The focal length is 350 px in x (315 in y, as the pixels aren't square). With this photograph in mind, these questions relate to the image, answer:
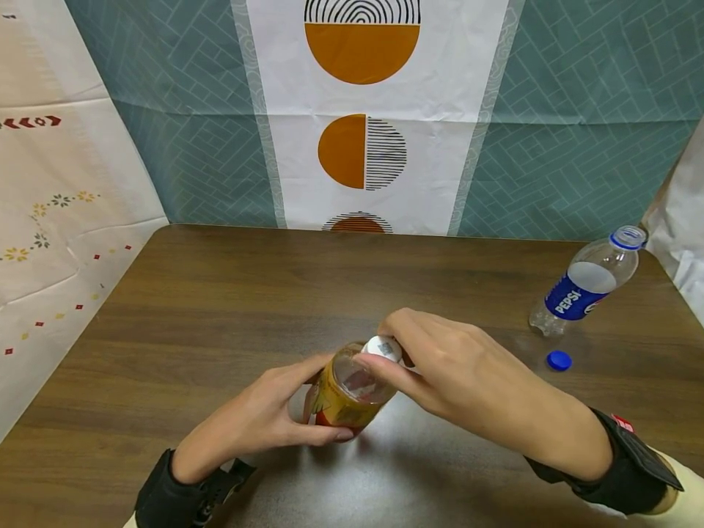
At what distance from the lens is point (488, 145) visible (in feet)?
1.86

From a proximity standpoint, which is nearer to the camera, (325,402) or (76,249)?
(325,402)

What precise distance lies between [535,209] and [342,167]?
36.6 cm

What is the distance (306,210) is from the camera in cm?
69.4

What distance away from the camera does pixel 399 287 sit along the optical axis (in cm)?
62.2

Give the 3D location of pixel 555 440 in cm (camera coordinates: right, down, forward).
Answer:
(12.7, 12.3, 21.5)

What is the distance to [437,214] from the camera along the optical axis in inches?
26.35

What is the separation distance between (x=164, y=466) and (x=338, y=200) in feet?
1.69

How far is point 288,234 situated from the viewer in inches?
28.57

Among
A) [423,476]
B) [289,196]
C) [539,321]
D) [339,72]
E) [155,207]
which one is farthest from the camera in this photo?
[155,207]

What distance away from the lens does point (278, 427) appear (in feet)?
1.03

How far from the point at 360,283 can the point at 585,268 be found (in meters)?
0.34

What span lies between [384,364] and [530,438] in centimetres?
10.4

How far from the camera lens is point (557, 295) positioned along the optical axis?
1.569ft

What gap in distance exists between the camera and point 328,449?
0.44 meters

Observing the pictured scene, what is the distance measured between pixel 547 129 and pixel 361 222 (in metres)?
0.36

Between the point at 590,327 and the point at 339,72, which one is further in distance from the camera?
the point at 590,327

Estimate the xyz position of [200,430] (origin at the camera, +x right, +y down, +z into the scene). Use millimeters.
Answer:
(-139, 170, 317)

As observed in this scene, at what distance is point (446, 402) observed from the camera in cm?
22.7

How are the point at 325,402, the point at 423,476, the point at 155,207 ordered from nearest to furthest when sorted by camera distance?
the point at 325,402 → the point at 423,476 → the point at 155,207

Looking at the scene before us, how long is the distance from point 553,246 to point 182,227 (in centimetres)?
77.0

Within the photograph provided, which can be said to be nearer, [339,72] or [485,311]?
[339,72]

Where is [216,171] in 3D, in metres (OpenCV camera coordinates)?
(-0.248, -0.189, 0.636)
